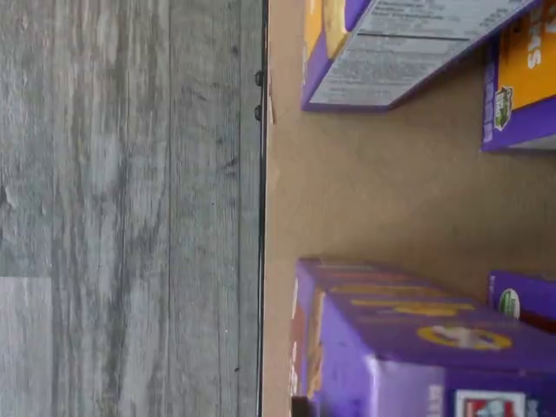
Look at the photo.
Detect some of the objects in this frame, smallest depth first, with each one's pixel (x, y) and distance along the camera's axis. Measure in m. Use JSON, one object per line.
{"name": "purple cardboard box", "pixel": [358, 54], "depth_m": 0.186}
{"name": "purple cardboard box", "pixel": [531, 299], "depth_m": 0.256}
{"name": "purple cardboard box", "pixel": [519, 105], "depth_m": 0.258}

